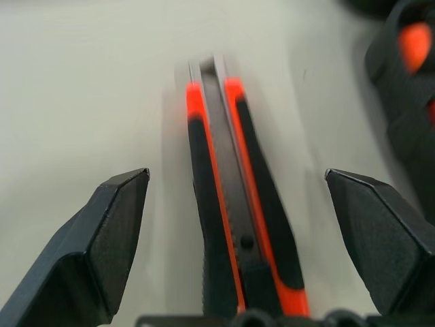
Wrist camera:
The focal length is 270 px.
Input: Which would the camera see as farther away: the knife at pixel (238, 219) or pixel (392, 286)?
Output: The knife at pixel (238, 219) sits farther back.
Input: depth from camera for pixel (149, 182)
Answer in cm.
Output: The depth is 11.1cm.
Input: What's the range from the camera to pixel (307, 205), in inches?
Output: Roughly 4.4in from the viewpoint.
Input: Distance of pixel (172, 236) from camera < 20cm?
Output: Yep
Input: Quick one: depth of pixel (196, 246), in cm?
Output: Roughly 10.4cm from the viewpoint.
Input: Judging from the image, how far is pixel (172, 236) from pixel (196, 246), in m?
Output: Looks like 0.010m.
